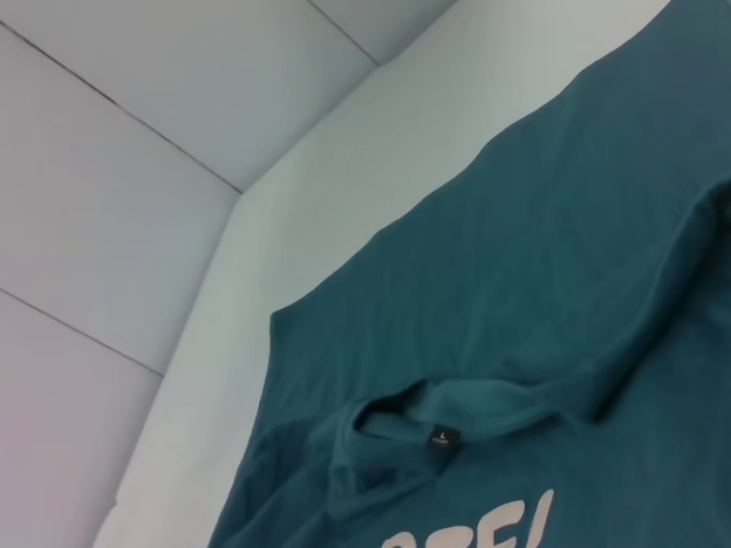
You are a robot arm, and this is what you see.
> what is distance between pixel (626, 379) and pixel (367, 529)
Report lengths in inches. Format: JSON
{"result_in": 8.1}
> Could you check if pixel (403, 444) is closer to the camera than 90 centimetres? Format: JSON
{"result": true}
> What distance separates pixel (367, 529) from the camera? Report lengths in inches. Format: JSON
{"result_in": 18.5}
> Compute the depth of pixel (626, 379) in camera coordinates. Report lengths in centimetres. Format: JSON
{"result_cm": 36.0}
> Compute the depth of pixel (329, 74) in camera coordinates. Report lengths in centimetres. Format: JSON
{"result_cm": 104.5}
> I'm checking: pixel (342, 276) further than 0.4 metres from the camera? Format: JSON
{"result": true}
